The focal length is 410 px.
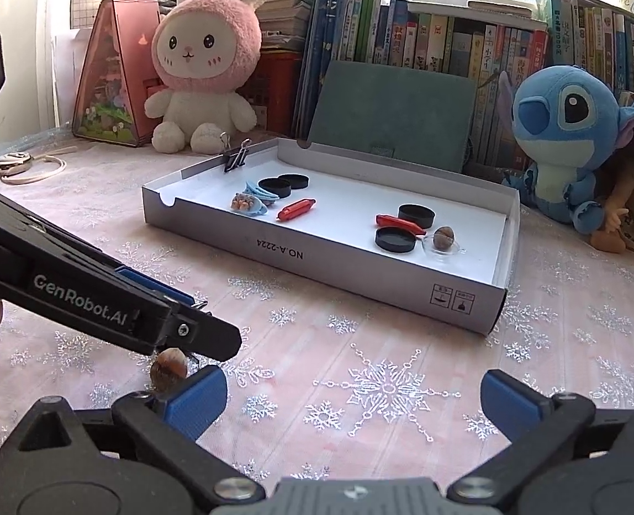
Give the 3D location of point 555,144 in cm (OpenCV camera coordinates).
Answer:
(25.9, -12.8, 38.8)

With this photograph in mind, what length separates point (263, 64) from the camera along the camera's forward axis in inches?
23.64

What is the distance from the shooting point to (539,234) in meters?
0.39

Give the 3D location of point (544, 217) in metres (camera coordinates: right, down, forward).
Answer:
(0.272, -0.051, 0.442)

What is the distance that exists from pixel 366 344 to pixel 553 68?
15.55 inches

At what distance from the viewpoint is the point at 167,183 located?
36.6 centimetres

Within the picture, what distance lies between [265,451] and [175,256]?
7.33 inches

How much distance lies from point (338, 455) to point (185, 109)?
52.9cm

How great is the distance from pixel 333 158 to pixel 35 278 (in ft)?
1.38

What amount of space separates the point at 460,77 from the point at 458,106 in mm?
48

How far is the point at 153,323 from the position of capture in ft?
0.45

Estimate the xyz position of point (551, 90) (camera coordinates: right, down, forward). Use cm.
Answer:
(25.1, -18.7, 37.1)

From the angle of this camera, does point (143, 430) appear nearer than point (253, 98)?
Yes

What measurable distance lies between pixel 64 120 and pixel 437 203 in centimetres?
67.7

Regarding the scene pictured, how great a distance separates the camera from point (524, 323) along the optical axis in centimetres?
25.9

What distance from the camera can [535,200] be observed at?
17.97 inches

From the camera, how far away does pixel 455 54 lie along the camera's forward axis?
541 millimetres

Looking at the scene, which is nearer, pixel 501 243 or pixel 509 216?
pixel 501 243

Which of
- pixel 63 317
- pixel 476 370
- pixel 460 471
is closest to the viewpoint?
pixel 63 317

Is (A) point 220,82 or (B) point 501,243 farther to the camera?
(A) point 220,82

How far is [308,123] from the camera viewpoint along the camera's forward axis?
2.111 feet

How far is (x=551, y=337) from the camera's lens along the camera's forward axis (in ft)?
0.80

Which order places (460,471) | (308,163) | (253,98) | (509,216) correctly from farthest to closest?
(253,98) > (308,163) > (509,216) > (460,471)
